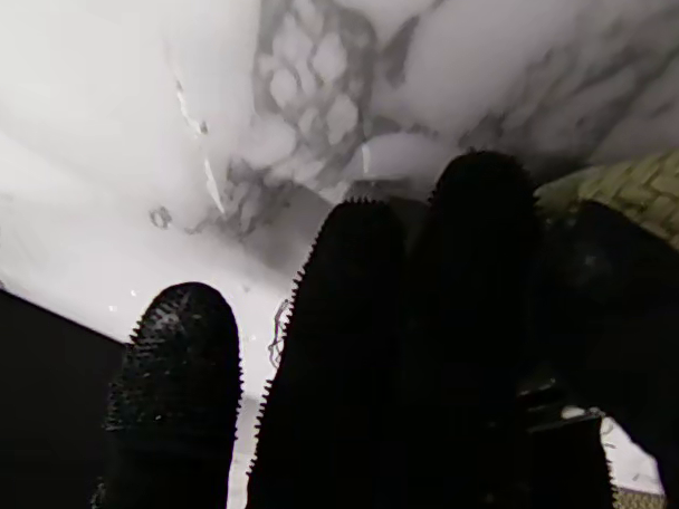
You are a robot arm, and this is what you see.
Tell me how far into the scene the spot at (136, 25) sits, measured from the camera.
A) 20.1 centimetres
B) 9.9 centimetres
B
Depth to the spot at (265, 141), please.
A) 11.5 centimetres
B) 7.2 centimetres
A
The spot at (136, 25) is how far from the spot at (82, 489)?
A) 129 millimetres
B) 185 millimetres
A
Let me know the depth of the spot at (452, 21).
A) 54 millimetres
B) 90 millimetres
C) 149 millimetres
B
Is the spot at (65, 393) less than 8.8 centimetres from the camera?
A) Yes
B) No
B
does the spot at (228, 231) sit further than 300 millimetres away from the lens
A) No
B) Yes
A
